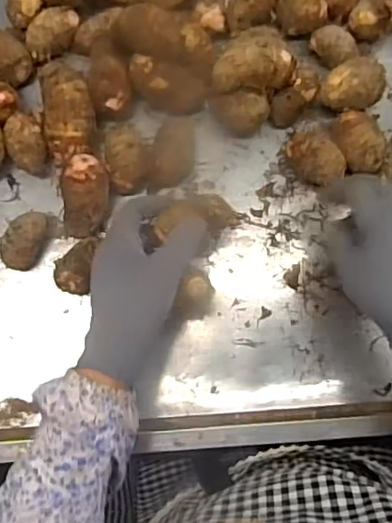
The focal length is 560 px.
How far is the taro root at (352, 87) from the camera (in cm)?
54.2
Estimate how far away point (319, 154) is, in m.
0.514
